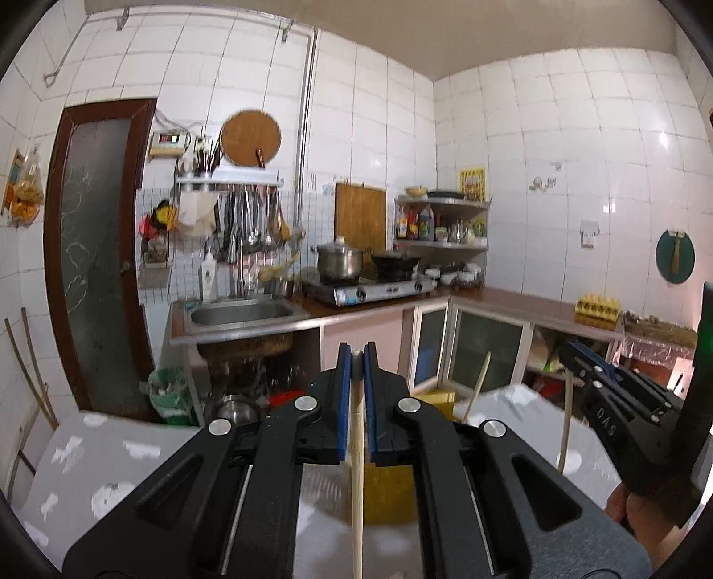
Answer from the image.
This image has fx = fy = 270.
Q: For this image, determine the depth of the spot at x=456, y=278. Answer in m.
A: 1.93 m
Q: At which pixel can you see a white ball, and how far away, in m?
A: White ball not found
